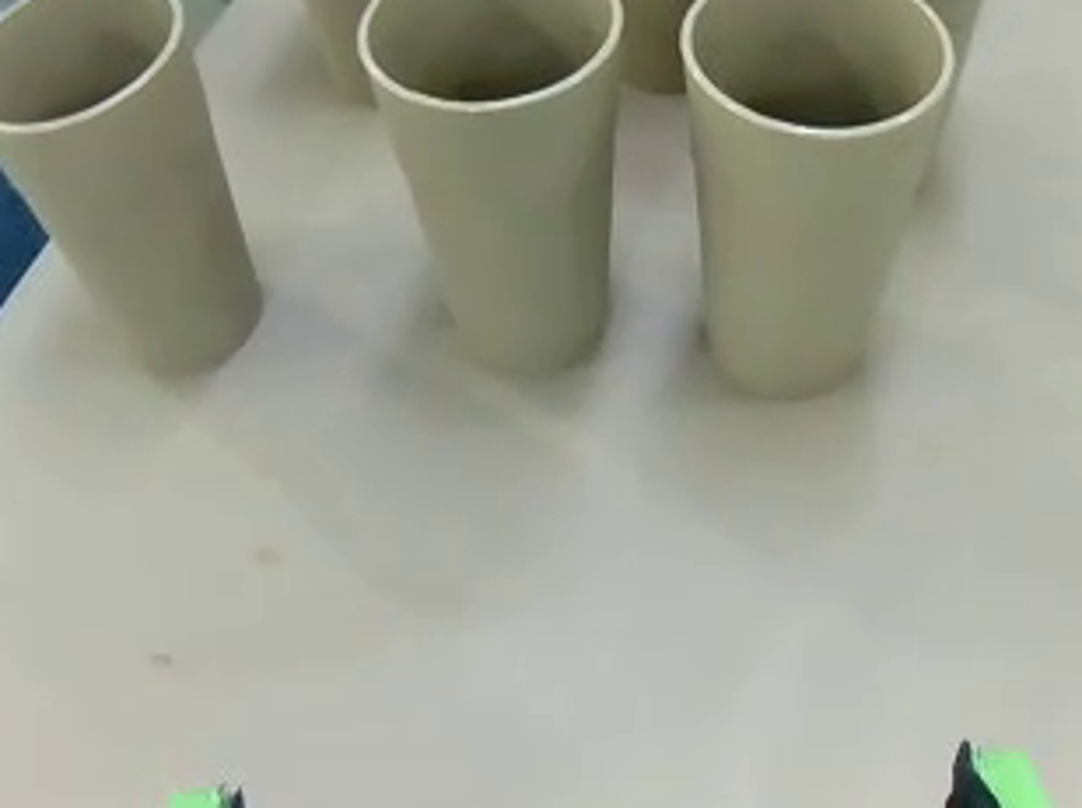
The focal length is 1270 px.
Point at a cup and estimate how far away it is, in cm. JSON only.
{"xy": [814, 61], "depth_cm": 43.2}
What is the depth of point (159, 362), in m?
0.53
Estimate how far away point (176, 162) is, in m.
0.45
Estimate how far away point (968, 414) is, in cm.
48.3
